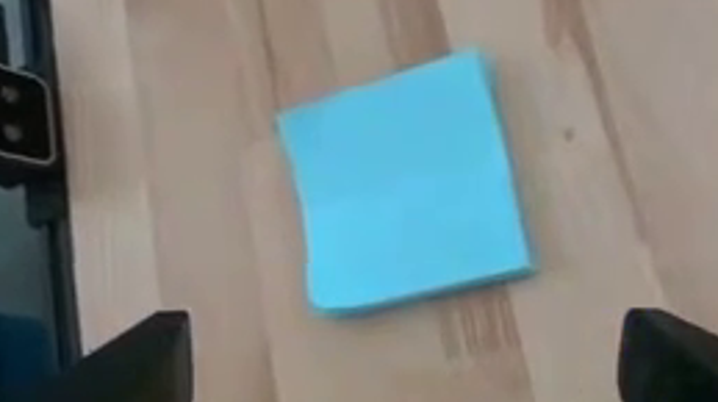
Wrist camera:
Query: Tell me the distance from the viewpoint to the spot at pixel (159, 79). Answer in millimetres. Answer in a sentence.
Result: The spot at pixel (159, 79) lies at roughly 381 millimetres from the camera.
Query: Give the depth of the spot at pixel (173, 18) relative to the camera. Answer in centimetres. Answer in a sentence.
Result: The estimated depth of the spot at pixel (173, 18) from the camera is 38.3 centimetres.
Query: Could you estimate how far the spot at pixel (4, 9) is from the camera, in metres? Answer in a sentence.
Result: Looking through the camera, the spot at pixel (4, 9) is about 0.404 metres away.
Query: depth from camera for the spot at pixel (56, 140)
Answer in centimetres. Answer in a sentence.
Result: The distance from the camera to the spot at pixel (56, 140) is 39.2 centimetres.
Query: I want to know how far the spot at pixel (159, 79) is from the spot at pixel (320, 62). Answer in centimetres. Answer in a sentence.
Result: As the crow flies, the spot at pixel (159, 79) to the spot at pixel (320, 62) is 7.9 centimetres.
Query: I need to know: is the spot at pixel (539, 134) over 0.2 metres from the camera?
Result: Yes
